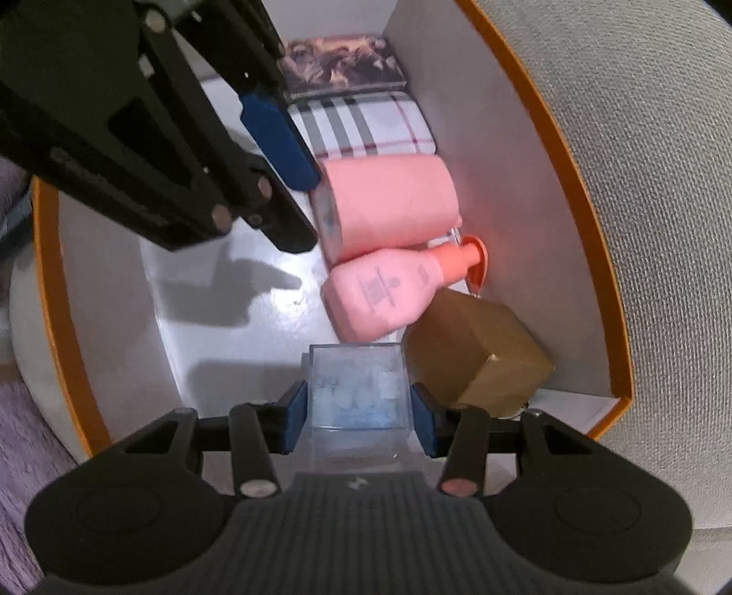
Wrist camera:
From the camera, how far is the pink roll near (x=389, y=206)? No need to be exact. Answer: ~0.16 metres
Which is farther out, the pink bottle near (x=384, y=293) or the plaid tin near (x=366, y=126)? Answer: the plaid tin
In this picture, how far from the camera is the picture box near (x=343, y=62)? No need to be exact. Answer: ~0.20 metres
Is the brown box near (x=476, y=362) at a shallower depth than the point at (x=276, y=83)? Reply YES or NO. Answer: NO
What's the distance from my viewpoint to the point at (x=543, y=332)? No need to be exact. Answer: ~0.17 metres
Quick one: depth of the point at (x=405, y=56)? No need to be exact. Answer: ~0.20 metres
Tell me the distance from the camera to the point at (x=524, y=79). No need to be exact. Answer: ~0.12 metres
Depth of the point at (x=150, y=438) from the viewer? No need to be exact. Answer: ~0.07 metres
